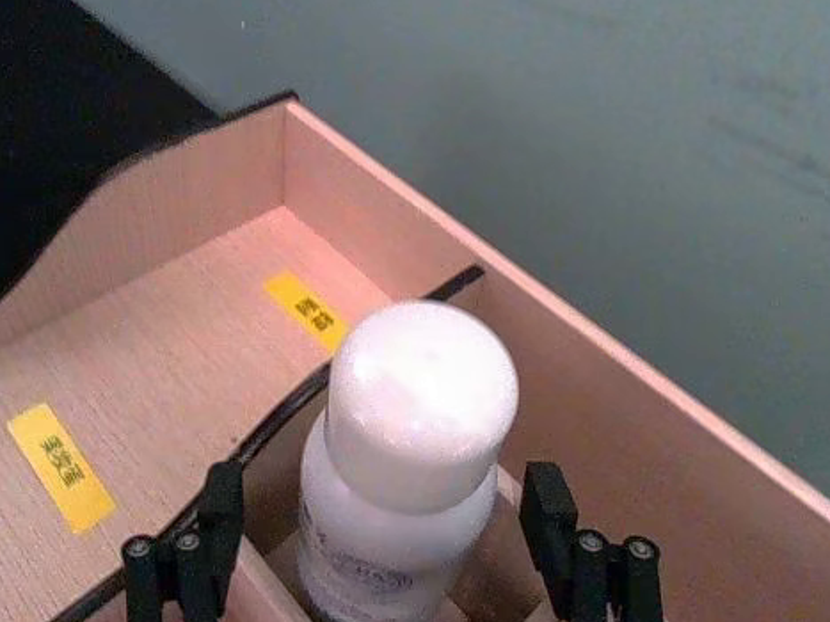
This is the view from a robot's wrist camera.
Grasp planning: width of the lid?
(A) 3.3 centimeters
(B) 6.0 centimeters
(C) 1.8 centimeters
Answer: A
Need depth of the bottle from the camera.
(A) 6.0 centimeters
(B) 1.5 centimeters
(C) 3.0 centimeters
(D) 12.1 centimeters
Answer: D
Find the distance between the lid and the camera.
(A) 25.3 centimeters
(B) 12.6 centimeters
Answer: B
